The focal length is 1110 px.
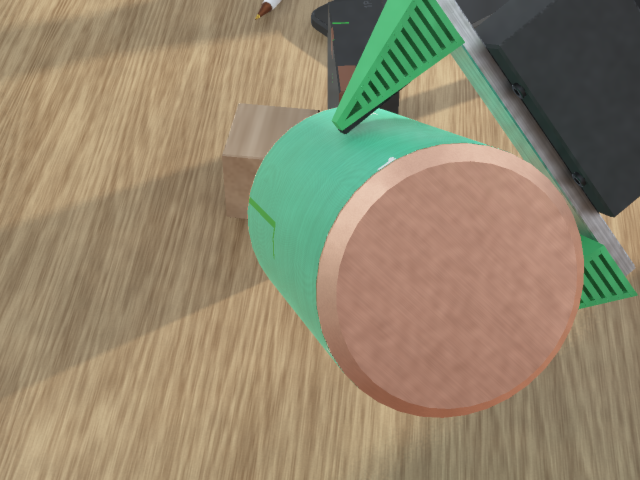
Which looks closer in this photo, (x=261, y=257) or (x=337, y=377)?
(x=261, y=257)

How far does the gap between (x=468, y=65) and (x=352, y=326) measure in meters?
0.10

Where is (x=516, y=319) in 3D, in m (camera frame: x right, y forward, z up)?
(0.052, 0.293, -0.021)

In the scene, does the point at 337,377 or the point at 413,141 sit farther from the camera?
the point at 337,377

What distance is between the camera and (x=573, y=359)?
1.587ft

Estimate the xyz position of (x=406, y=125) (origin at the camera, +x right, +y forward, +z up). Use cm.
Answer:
(2.5, 32.3, 3.3)

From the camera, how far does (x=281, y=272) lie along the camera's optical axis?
32.9cm

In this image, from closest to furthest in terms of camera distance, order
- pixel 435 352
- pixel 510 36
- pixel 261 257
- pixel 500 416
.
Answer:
pixel 435 352 → pixel 510 36 → pixel 261 257 → pixel 500 416

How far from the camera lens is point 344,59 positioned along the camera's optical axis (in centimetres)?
50.4

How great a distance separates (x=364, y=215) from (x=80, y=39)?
425mm

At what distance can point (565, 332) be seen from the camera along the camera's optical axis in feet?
0.98

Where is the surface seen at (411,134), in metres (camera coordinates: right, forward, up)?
(0.025, 0.304, 0.029)

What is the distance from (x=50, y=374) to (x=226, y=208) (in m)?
0.12

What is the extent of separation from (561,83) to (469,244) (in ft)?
0.22

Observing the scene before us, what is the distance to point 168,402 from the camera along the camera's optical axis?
46.7 centimetres

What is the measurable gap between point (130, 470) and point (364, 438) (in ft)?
0.31

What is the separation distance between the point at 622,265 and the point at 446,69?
12.01 inches

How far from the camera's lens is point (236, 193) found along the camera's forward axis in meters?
0.54

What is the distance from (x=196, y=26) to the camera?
0.67m

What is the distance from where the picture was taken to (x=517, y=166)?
0.29 m

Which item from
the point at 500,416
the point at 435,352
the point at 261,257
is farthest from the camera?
the point at 500,416

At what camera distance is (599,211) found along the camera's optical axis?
0.34m

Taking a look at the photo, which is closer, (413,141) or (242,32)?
(413,141)
